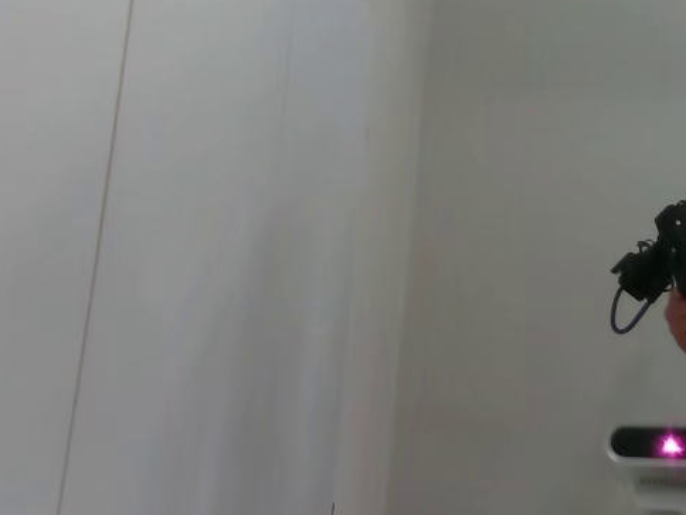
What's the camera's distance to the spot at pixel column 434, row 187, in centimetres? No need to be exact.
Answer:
About 186 cm
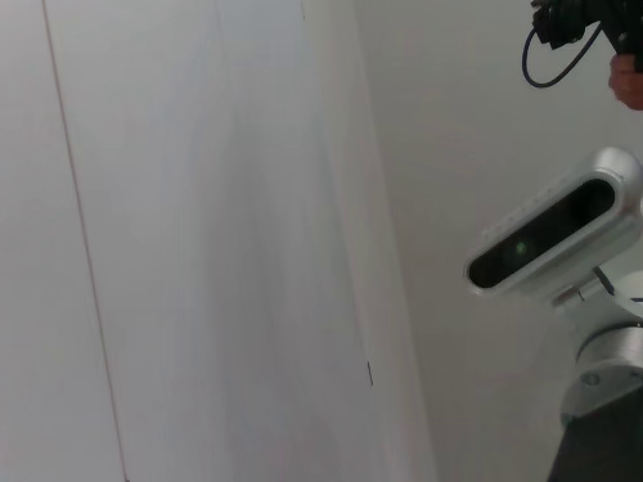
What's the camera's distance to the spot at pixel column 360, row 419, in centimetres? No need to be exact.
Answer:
About 127 cm
